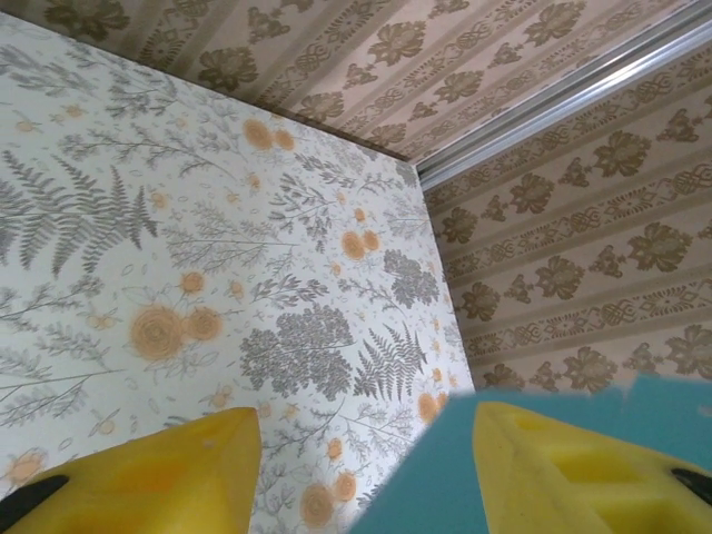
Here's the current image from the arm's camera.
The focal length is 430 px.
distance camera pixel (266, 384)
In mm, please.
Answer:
That's 414 millimeters.
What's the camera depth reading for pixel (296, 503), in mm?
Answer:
About 396 millimeters from the camera.
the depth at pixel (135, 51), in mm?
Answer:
About 431 millimeters.
